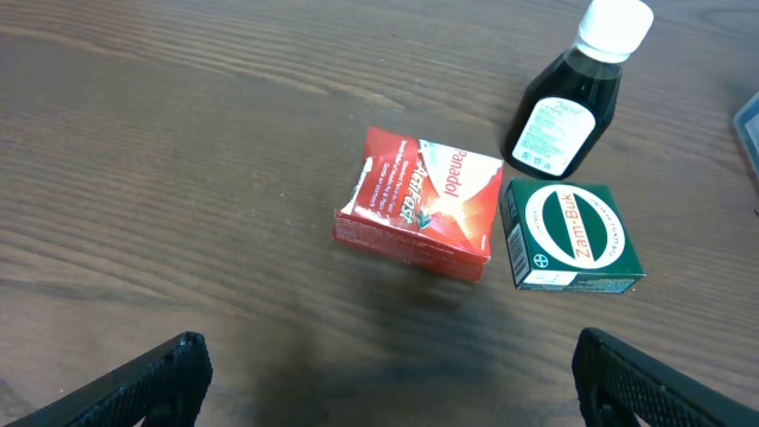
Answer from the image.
- To get the white cap located at (618, 19) out of the picture by the shortest sideways route, do I slide it left or right?
= right
- Imagine wiping the image blank with a sideways stroke beginning at the right border. Does the green Zam-Buk box located at (571, 244) vanish ahead of the centre point?
= yes
